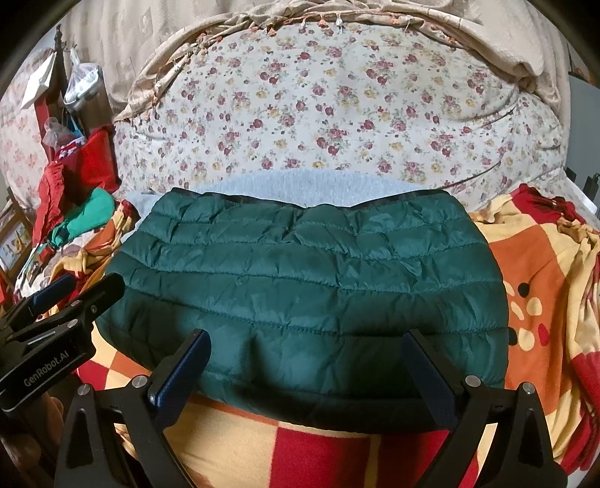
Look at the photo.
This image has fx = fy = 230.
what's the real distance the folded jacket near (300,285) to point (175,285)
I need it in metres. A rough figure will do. Approximately 0.12 metres.
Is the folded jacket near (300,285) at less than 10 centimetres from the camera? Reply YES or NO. NO
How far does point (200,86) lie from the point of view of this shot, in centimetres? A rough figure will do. About 45 centimetres from the camera.
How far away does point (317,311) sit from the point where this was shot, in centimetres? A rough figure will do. It's about 16 centimetres away.
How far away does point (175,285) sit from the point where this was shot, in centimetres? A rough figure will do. Its depth is about 19 centimetres.
